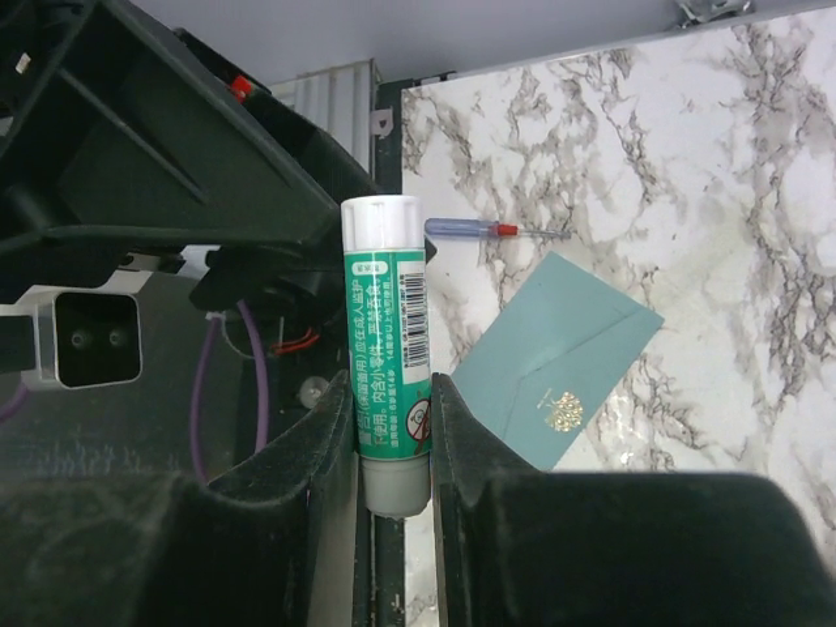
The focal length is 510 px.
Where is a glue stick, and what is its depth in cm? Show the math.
Pixel: (388, 327)
Endpoints: (381, 195), (398, 518)
Span in the image = sqrt((398 - 381)**2 + (518 - 195)**2) = 323 px
Real span ~ 7.2 cm
Distance from the camera = focal length * real span / span in the image = 510 * 7.2 / 323 = 11.4 cm
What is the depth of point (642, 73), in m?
0.496
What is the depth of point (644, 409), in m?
0.392
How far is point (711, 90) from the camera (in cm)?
47.3
